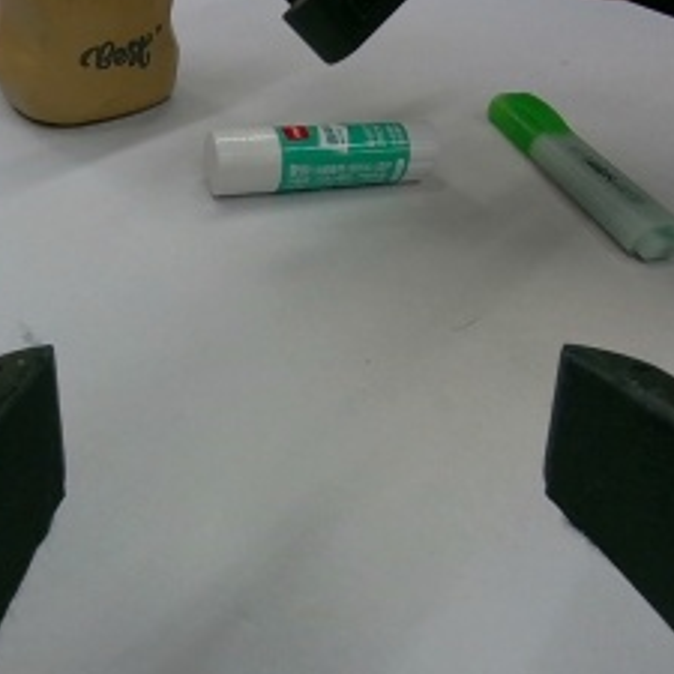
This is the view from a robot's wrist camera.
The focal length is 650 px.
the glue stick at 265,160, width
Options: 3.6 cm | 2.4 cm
2.4 cm
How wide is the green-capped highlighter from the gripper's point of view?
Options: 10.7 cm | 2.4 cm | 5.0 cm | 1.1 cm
2.4 cm
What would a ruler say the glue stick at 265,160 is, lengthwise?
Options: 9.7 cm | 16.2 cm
9.7 cm
